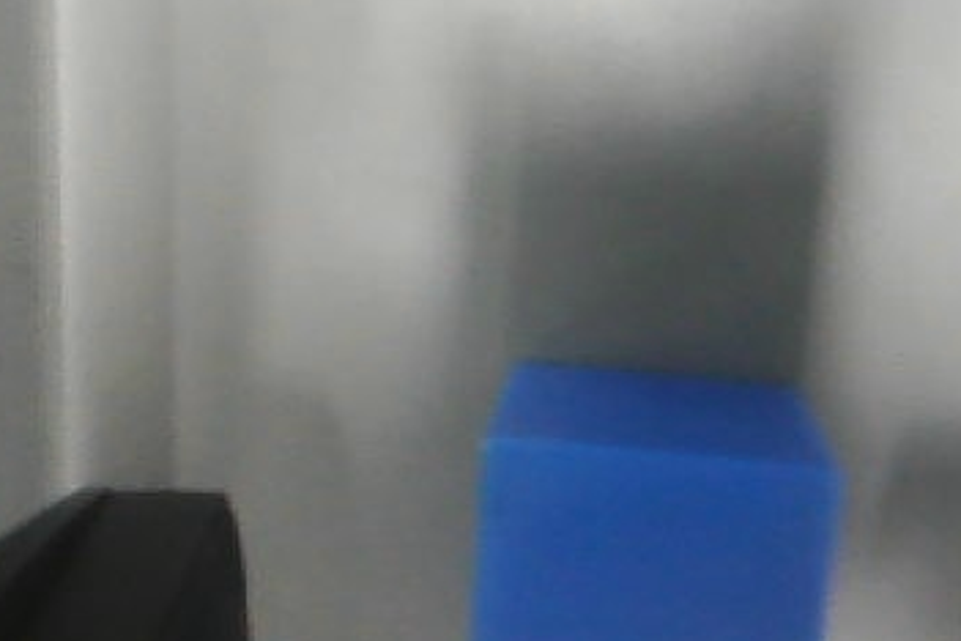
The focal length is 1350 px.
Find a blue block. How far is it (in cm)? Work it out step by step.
Position in the image: (658, 510)
Edge pixels: (480, 564), (824, 594)
Size in pixels = sqrt((824 - 480)^2 + (594 - 564)^2) = 345 px
Real size: about 3.4 cm
Distance = focal length * real size / size in pixels = 1350 * 3.4 / 345 = 13.3 cm
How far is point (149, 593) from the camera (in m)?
0.105
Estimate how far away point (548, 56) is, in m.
0.156
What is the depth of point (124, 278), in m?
0.162
